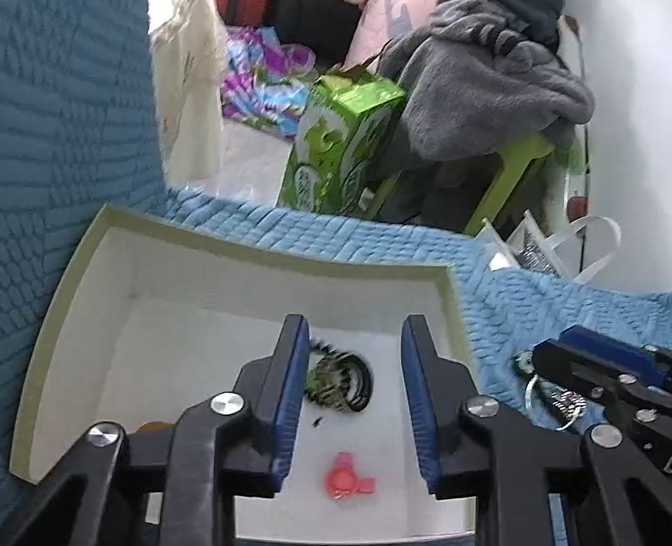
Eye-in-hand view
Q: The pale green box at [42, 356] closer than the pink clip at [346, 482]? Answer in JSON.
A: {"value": true}
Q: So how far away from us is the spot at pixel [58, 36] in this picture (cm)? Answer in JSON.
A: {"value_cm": 14.8}
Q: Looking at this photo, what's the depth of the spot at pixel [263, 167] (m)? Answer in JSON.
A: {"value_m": 1.046}
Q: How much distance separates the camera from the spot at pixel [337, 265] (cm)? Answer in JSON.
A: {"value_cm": 26.4}
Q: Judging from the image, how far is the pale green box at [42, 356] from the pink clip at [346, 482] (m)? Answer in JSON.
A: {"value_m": 0.213}
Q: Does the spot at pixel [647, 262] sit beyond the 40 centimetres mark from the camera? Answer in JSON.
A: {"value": true}
